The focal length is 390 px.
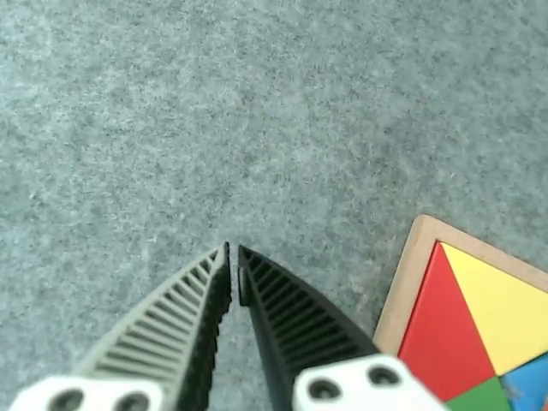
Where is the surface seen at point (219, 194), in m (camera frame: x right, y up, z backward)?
(-0.026, 0.006, -0.190)

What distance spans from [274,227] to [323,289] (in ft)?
0.126

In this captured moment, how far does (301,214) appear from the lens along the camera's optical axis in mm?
193

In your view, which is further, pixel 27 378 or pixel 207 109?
pixel 207 109

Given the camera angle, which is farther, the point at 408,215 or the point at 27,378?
the point at 408,215

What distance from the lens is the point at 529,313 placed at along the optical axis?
0.192 m

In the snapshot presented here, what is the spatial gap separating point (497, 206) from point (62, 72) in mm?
237

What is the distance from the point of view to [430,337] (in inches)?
7.12

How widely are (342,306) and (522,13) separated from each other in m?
0.222

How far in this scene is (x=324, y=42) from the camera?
0.718 ft

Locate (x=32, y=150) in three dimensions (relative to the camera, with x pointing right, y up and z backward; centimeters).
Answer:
(-11.2, 2.7, -18.2)

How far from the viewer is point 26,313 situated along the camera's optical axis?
0.166 metres

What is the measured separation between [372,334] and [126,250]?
0.122m

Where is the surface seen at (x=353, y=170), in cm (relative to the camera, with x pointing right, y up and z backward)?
(4.3, 2.0, -20.3)

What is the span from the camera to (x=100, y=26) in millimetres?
202

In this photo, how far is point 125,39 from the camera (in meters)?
0.202

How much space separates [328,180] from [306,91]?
51mm

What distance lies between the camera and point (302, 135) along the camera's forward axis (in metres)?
0.203

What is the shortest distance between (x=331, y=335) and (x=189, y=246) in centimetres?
11.0

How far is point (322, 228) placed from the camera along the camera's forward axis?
19.3 centimetres
